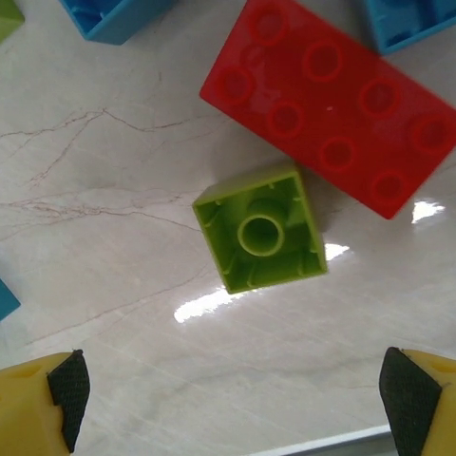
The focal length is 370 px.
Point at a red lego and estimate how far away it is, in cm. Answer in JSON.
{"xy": [290, 76], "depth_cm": 9.4}
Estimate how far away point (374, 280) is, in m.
0.130
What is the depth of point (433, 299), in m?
0.128
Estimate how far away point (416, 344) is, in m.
0.136
